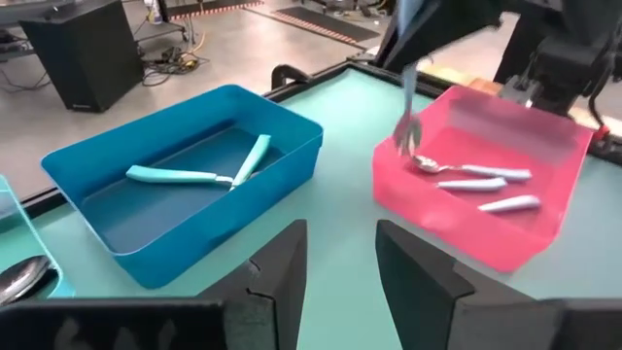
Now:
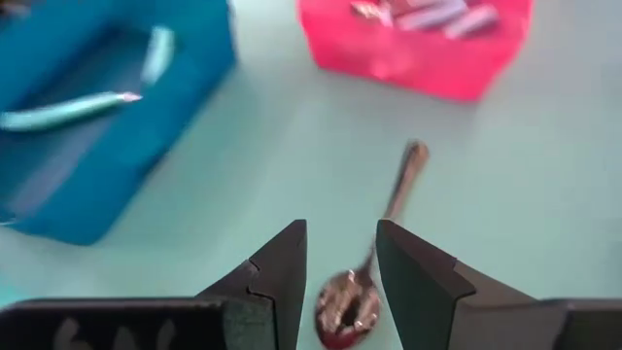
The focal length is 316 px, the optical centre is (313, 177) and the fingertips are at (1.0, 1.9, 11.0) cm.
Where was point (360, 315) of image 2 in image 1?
out of view
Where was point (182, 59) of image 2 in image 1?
[275, 166]
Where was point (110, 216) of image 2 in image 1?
[177, 270]
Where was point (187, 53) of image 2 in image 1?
[280, 162]
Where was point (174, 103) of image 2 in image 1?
[256, 197]
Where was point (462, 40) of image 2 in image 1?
[497, 216]
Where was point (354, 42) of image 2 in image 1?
[405, 191]
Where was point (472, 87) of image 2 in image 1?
[508, 260]
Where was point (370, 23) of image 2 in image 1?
[417, 180]
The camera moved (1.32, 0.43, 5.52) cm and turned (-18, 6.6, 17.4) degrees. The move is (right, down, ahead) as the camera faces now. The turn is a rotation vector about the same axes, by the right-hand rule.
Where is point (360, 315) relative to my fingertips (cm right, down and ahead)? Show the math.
Same point in image 1: out of view, so can't triangulate
Depth: about 18.6 cm
Right of the camera = (x - centre x) * depth / focal length = (360 - 313) * 18.6 / 316 = 2.8 cm
Down from the camera = (y - centre y) * depth / focal length = (315 - 177) * 18.6 / 316 = 8.1 cm
Offset = (right, down, depth) - fingertips = (2.8, 8.1, 18.6) - (1.0, 1.9, 11.0) = (1.8, 6.2, 7.6) cm
Between the fingers? no
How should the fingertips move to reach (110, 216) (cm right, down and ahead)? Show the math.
Same point in image 1: (177, 270)
Lens distortion: small
With the camera's turn undone = (177, 270) rotated by (18, -6.6, -17.4) degrees = (161, 213)
Parallax in x = 161 - 110 = 51 px
Pixels from centre = 161 - 313 = -152 px
Depth = (focal length * move right - pixels from centre * move ahead) / parallax = (316 * 1.32 - (-152) * 5.52) / 51 = (417.12 - (-839.04)) / 51 = 1256.16 / 51 = 24.6 cm
Right of the camera: about -16.0 cm
Down from the camera: about 3.0 cm
Offset = (right, down, depth) - fingertips = (-16.0, 3.0, 24.6) - (1.0, 1.9, 11.0) = (-17.0, 1.1, 13.6) cm
Between the fingers? no
